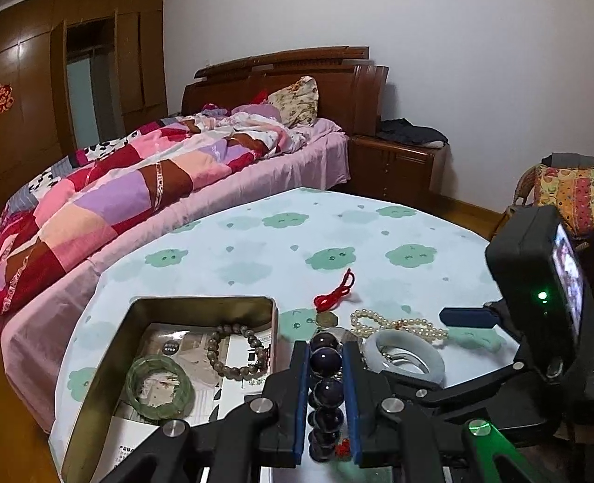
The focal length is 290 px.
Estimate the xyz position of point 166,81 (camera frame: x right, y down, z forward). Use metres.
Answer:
(-1.660, -2.035, 2.934)

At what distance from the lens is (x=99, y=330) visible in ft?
0.88

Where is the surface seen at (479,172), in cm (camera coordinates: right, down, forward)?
(117.1, -49.1, 157.1)

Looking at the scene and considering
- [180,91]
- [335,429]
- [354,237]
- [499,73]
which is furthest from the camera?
[180,91]

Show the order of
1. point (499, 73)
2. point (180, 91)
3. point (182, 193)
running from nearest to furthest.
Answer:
point (182, 193) → point (499, 73) → point (180, 91)

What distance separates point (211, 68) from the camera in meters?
2.31

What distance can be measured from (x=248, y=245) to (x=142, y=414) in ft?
0.88

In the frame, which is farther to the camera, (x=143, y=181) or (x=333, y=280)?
(x=143, y=181)

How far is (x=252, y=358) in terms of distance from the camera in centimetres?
24.2

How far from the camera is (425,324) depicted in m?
0.25

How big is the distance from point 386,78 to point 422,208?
0.87m

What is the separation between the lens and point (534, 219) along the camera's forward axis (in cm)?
9.8

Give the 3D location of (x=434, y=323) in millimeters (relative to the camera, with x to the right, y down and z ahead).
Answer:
(141, 82, 262)

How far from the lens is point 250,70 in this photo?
2106 millimetres

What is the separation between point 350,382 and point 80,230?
89.6 centimetres

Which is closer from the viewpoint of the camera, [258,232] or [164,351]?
[164,351]

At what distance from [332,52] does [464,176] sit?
1.22 m

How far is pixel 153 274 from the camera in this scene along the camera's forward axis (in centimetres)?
35.3

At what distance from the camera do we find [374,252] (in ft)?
1.22

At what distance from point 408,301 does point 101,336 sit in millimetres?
351

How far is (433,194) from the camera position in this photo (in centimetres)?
159.7

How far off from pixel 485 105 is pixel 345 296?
1.77m

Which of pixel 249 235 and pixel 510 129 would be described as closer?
pixel 249 235
